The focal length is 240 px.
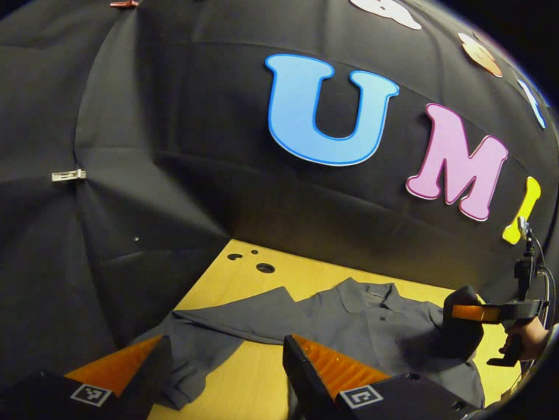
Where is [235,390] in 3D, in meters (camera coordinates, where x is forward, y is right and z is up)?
(0.241, -0.046, -0.288)

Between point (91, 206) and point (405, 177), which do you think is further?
point (405, 177)

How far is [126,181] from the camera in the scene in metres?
0.544

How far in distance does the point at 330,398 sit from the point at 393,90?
67.5 cm

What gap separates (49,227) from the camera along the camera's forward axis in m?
0.356

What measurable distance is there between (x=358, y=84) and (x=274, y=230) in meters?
0.537

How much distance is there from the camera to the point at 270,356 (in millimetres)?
326

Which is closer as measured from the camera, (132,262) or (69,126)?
(69,126)

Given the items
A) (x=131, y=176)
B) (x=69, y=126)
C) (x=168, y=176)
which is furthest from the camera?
(x=168, y=176)

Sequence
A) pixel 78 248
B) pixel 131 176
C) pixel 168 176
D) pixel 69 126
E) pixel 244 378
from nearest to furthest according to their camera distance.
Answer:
pixel 244 378, pixel 69 126, pixel 78 248, pixel 131 176, pixel 168 176

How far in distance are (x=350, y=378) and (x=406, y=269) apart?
2.512 ft

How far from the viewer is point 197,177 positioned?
0.655 metres

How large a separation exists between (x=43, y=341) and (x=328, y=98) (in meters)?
1.004

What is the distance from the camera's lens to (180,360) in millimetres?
254

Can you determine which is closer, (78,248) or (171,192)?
(78,248)

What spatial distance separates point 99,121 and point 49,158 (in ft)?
0.574

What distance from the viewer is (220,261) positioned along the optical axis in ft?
2.098

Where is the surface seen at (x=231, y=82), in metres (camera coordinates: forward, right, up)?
(0.521, -0.102, 0.375)

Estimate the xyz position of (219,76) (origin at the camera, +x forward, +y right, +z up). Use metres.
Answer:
(0.516, -0.132, 0.400)

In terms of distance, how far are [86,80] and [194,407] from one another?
2.632 ft

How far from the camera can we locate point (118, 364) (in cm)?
7.3

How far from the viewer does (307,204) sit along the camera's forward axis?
66.3 cm

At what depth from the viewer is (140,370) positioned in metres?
0.072
